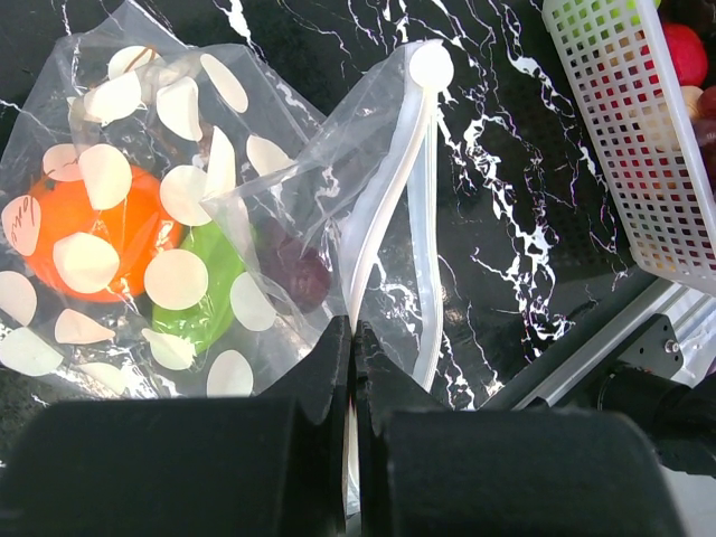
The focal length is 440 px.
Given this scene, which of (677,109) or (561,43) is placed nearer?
(677,109)

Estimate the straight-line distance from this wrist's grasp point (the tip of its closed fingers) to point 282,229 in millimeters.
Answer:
103

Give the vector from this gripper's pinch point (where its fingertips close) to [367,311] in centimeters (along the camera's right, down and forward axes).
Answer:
(0.8, 1.0, 18.4)

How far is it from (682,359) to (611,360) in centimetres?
10.8

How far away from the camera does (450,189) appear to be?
0.355 m

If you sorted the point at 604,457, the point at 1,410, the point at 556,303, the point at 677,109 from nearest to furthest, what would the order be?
the point at 604,457 → the point at 1,410 → the point at 677,109 → the point at 556,303

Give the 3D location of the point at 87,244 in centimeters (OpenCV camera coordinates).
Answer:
(-13.8, -1.4, 21.9)

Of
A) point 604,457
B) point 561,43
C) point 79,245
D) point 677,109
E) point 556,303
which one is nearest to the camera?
point 604,457

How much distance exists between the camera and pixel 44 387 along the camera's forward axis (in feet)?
0.863

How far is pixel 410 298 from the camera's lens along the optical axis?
1.117ft

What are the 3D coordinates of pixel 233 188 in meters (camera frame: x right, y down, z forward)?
(-0.069, -0.046, 0.238)

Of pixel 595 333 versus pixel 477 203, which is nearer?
pixel 477 203

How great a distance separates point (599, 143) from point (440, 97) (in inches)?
6.16

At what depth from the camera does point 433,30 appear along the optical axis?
33.9 centimetres

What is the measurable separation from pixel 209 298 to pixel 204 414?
0.709ft

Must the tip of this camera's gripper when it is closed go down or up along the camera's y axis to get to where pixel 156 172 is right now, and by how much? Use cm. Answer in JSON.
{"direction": "up", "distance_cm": 7.2}

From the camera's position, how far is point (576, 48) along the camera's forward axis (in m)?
0.349

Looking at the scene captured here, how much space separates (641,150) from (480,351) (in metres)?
0.207

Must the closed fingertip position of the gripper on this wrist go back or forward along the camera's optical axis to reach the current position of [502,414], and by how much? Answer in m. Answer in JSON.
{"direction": "back", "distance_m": 0.115}

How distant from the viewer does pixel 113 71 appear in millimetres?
248

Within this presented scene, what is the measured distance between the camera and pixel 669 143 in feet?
1.021

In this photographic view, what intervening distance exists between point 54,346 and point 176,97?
150 millimetres

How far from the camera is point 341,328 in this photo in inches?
4.97

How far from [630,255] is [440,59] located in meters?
0.370

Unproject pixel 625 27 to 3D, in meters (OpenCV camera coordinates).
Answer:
(0.184, -0.169, 0.297)

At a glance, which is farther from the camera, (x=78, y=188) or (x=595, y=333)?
(x=595, y=333)

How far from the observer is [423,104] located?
0.537ft
